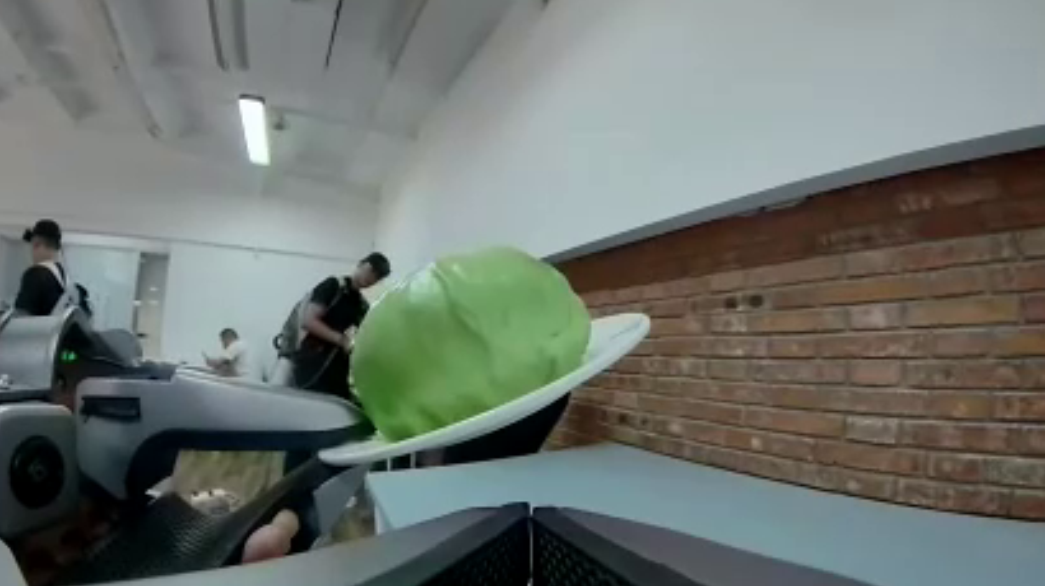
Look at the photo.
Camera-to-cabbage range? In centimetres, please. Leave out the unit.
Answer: 12.0
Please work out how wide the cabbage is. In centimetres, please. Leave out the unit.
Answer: 5.2
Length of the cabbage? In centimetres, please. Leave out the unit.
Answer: 8.8
